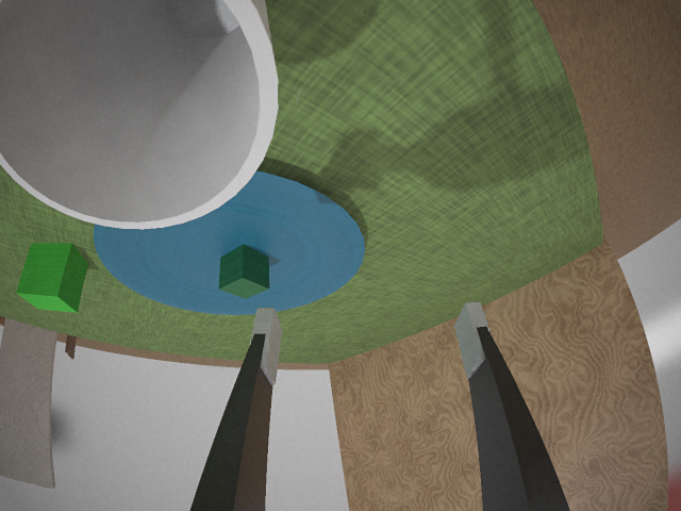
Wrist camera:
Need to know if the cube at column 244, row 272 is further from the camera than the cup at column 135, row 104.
yep
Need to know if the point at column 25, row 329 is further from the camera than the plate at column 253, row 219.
yep
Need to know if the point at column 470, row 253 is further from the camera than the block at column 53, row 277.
yep
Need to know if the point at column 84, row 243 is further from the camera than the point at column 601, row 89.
nope
